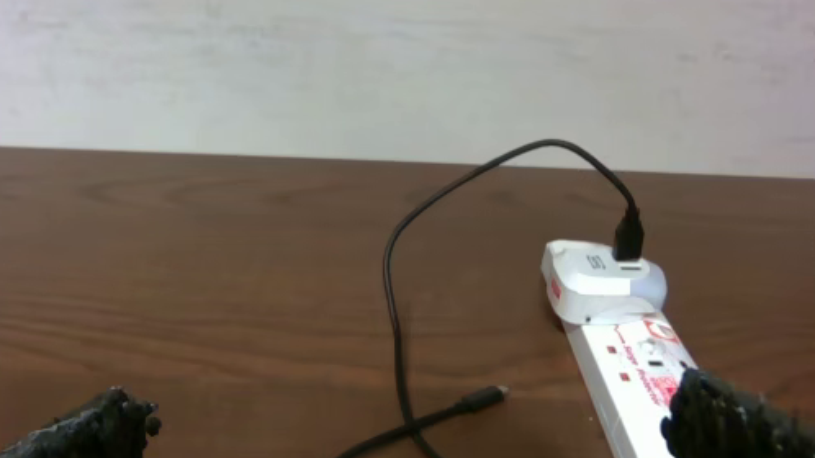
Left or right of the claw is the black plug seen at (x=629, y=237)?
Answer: right
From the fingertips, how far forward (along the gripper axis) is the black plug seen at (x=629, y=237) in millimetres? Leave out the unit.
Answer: 235
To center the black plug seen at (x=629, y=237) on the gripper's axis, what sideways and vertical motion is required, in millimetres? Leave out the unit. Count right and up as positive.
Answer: [151, -68]
